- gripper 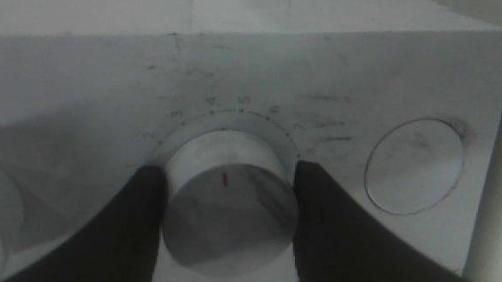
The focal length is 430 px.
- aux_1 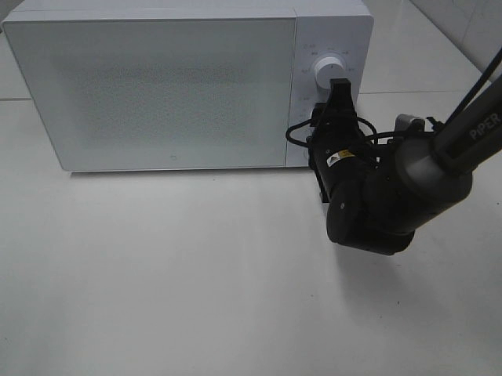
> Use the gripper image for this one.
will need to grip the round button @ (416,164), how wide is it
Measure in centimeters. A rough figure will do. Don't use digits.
three centimetres
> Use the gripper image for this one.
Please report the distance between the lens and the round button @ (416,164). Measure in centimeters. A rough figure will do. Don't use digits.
fourteen centimetres
